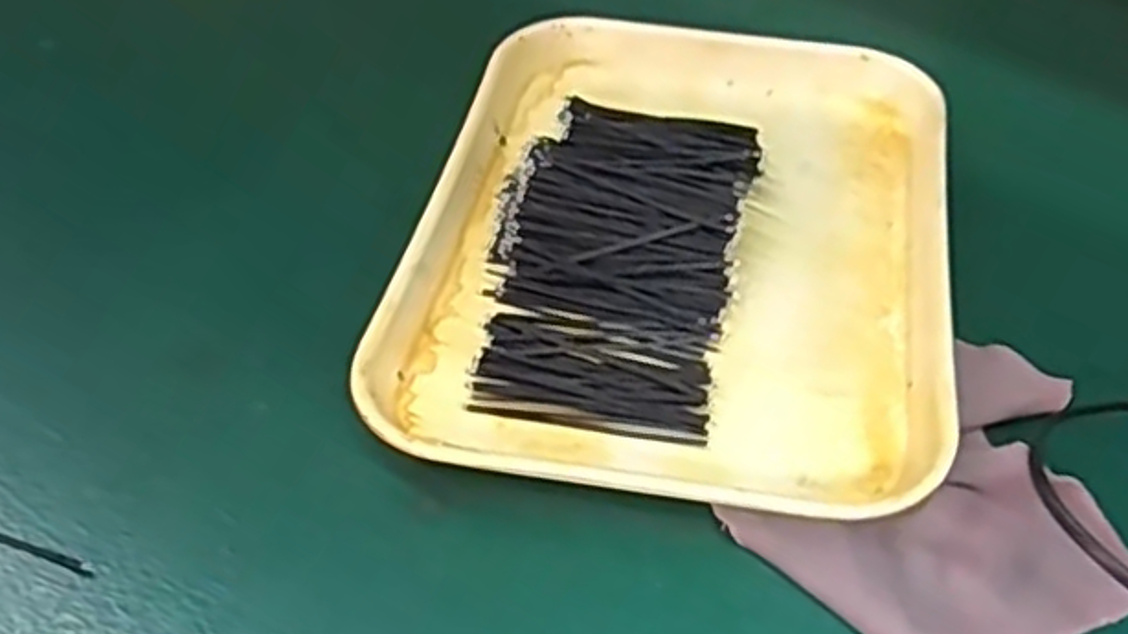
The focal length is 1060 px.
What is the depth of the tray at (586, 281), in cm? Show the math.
Edge pixels: (348, 369), (954, 365)
Physical span ≈ 27.0 cm
Span in the image = √((954 − 348)² + (369 − 365)²) = 606 px
Distance from the camera = focal length × physical span ÷ span in the image = 1060 × 27.0 ÷ 606 = 47.2 cm
